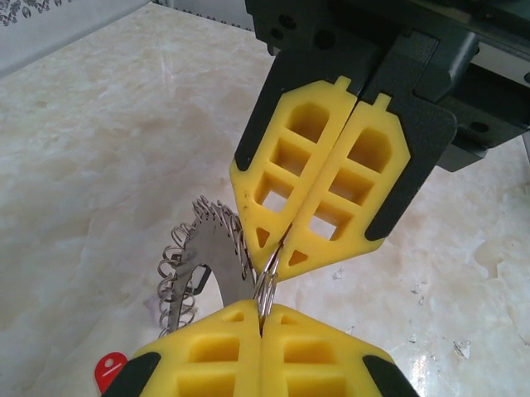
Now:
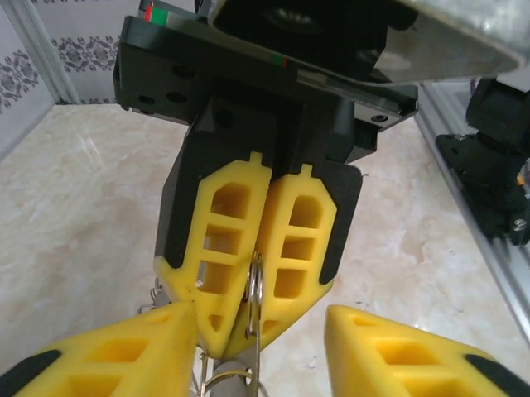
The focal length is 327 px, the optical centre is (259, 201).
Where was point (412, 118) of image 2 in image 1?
[522, 135]
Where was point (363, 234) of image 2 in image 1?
[435, 227]
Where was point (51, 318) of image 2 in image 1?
[96, 190]
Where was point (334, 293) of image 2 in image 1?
[389, 272]
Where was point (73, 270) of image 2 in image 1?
[128, 155]
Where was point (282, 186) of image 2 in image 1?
moved
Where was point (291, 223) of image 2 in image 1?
moved
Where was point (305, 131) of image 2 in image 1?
moved
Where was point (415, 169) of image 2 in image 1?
[509, 185]
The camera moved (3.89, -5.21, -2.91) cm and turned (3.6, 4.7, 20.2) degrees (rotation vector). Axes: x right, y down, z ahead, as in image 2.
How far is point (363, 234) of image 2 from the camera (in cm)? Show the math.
Match in image 1: (435, 227)
Lens distortion: small
With the camera's turn undone = (435, 227) rotated by (-3.6, -4.7, -20.2) degrees = (404, 190)
Parallax in y = 190 - 234 = -44 px
Pixels from centre = 190 - 201 = -11 px
Depth = (focal length * move down - pixels from centre * move ahead) / parallax = (327 * (-5.21) - (-11) * (-2.91)) / (-44) = (-1703.67 - 32.01) / (-44) = -1735.68 / (-44) = 39.4 cm
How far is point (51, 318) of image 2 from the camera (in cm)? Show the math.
Match in image 1: (96, 190)
Lens distortion: small
With the camera's turn undone = (96, 190) rotated by (-3.6, -4.7, -20.2) degrees = (71, 275)
Parallax in y = 275 - 318 = -43 px
Pixels from centre = 275 - 201 = 74 px
Depth = (focal length * move down - pixels from centre * move ahead) / parallax = (327 * (-5.21) - 74 * (-2.91)) / (-43) = (-1703.67 - (-215.34)) / (-43) = -1488.33 / (-43) = 34.6 cm
